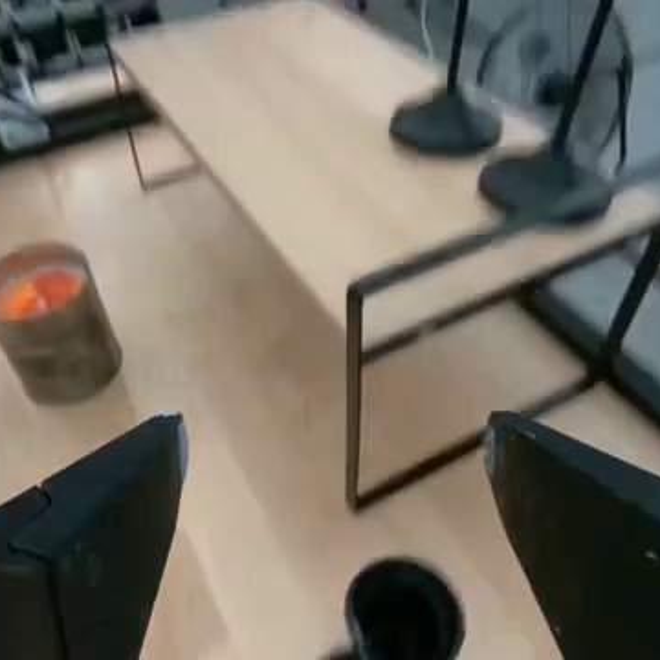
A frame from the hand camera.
Suppose we store range-from-camera for the glossy black cup at x=404, y=613 and the small cup at x=37, y=296. Which gets the maximum of the two ranges, the small cup at x=37, y=296 or the glossy black cup at x=404, y=613? Format: JSON Answer: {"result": "the small cup"}
If the picture were rotated 90 degrees to the right, would the small cup at x=37, y=296 sit above or below the glossy black cup at x=404, y=613? Format: JSON Answer: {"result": "above"}
In a 180-degree rotated copy of this photo, is the gripper to the right of the small cup at x=37, y=296? Format: JSON Answer: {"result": "no"}
If both were the same real size, which would look smaller in the photo: the glossy black cup at x=404, y=613 or the small cup at x=37, y=296? Format: JSON Answer: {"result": "the small cup"}
